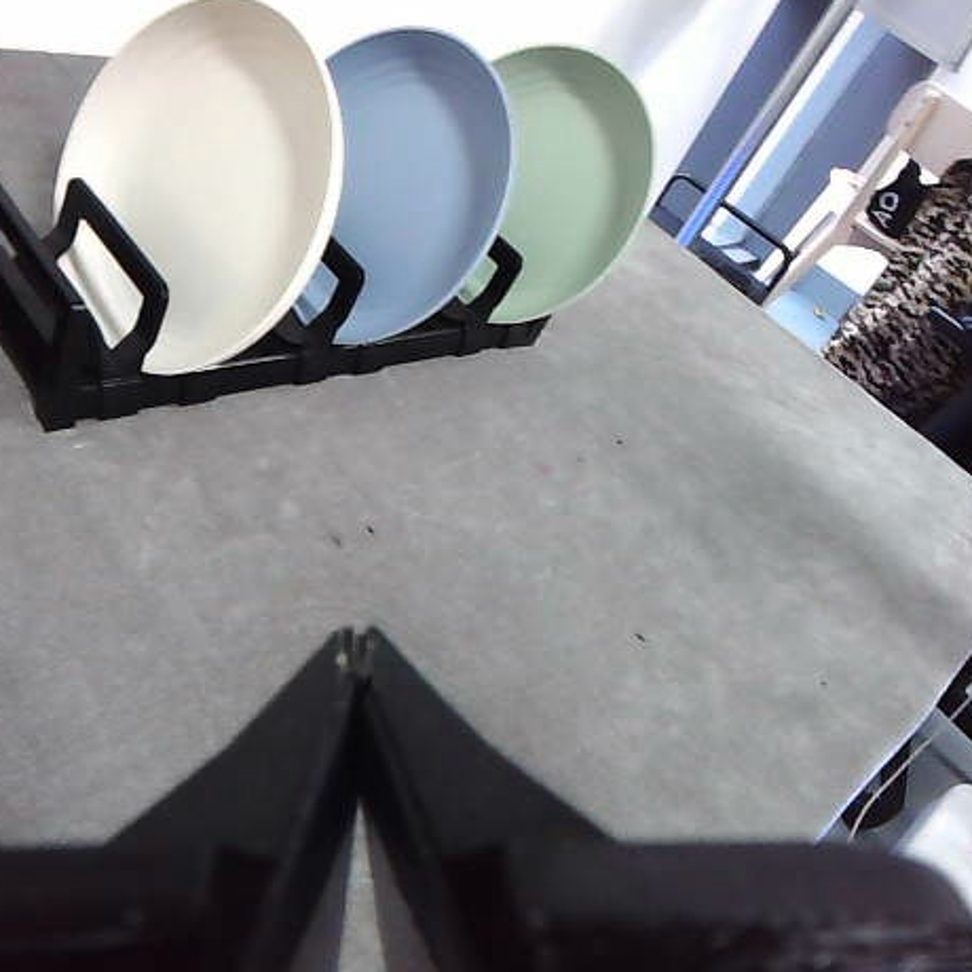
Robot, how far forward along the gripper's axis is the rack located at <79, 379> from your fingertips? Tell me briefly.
It's 0.350 metres.
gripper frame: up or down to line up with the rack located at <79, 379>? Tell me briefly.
It's down.
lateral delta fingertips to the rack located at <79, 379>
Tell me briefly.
From here, 0.138 metres to the left.
